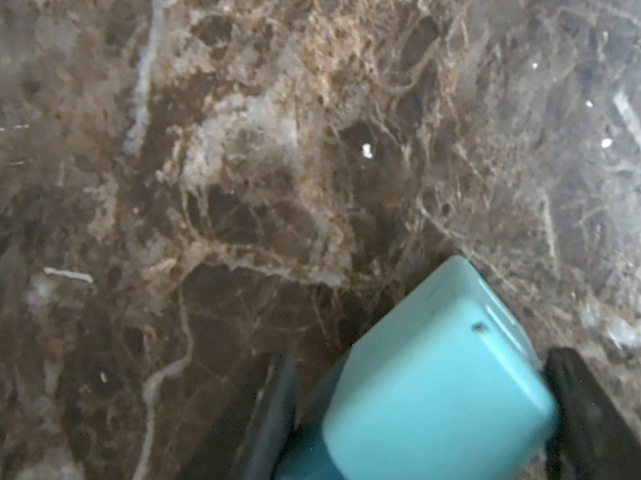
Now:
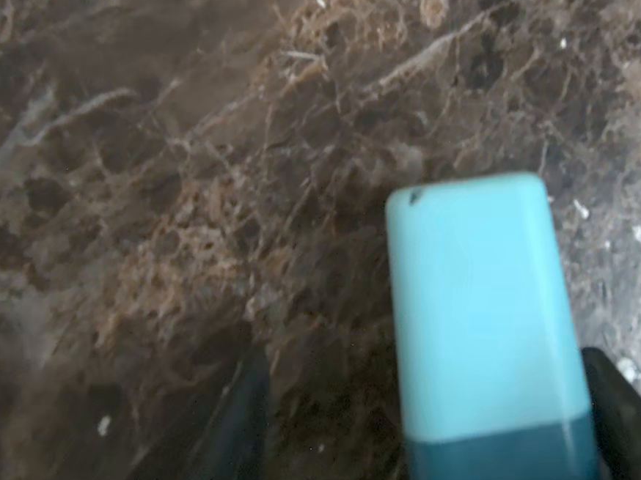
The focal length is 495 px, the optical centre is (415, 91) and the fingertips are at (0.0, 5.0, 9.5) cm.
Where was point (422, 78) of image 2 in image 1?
out of view
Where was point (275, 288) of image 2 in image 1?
out of view
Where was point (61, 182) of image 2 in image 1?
[218, 13]
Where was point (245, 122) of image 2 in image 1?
out of view
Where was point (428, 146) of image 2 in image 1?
out of view
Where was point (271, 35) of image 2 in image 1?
out of view
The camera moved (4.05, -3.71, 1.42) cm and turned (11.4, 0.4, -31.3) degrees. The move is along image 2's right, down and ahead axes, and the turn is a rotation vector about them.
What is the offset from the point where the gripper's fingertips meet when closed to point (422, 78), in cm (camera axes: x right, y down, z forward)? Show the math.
Same point in image 1: out of view, so can't triangulate
Estimated depth ≈ 11.9 cm
Right of the camera = (x - centre x) * depth / focal length = (422 - 415) * 11.9 / 495 = 0.2 cm
Down from the camera = (y - centre y) * depth / focal length = (78 - 91) * 11.9 / 495 = -0.3 cm
From the fingertips = (right, down, depth) - fingertips = (0.2, -0.3, 11.9) - (0.0, 5.0, 9.5) = (0.2, -5.3, 2.4) cm
Would the fingertips close on that exact spot? no
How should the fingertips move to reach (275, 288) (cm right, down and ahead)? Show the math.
Same point in image 1: out of view, so can't triangulate
Estimated depth ≈ 10.9 cm
Right of the camera ≈ -3.1 cm
Down from the camera ≈ 4.1 cm
From the fingertips = (right, down, depth) - fingertips = (-3.1, 4.1, 10.9) - (0.0, 5.0, 9.5) = (-3.1, -0.9, 1.4) cm
Would the fingertips close on that exact spot? no
